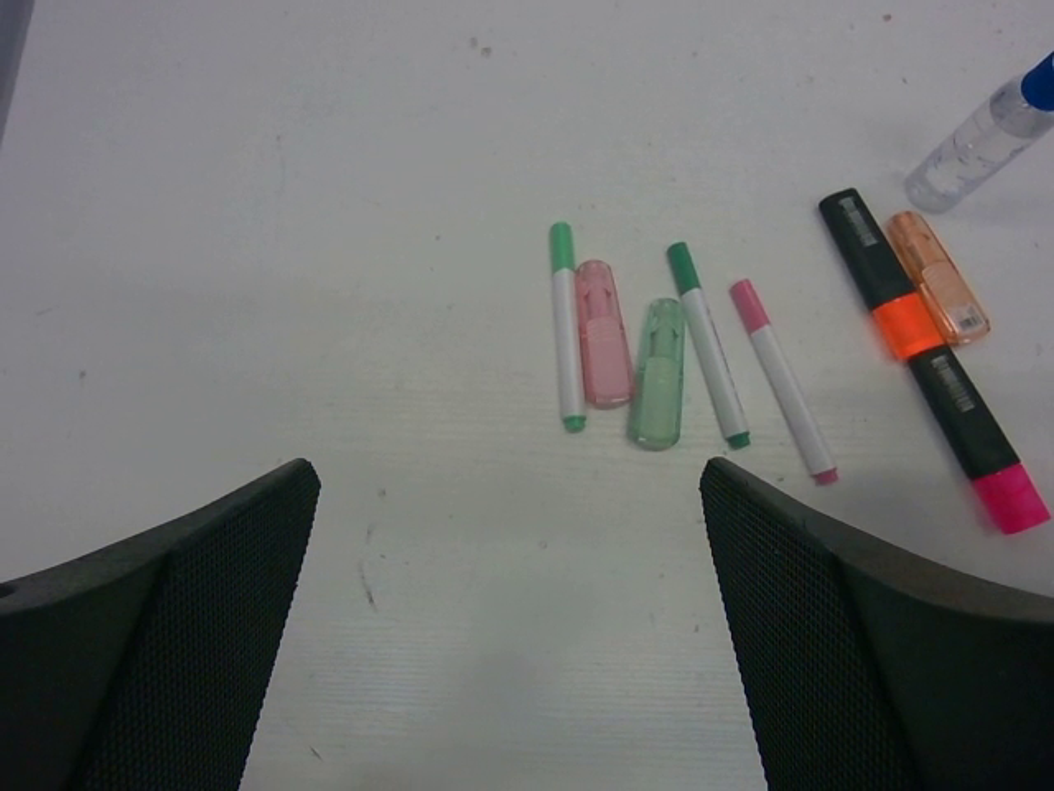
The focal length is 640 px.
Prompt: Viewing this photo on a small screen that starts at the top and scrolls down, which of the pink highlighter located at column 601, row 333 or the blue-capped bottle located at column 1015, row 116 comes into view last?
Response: The pink highlighter

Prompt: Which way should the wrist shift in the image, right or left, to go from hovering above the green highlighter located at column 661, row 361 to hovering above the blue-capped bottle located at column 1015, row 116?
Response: Right

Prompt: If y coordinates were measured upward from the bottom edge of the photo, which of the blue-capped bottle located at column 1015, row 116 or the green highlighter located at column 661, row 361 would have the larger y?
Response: The blue-capped bottle

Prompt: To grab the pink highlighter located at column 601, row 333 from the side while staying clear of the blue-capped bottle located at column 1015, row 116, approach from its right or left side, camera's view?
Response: Left

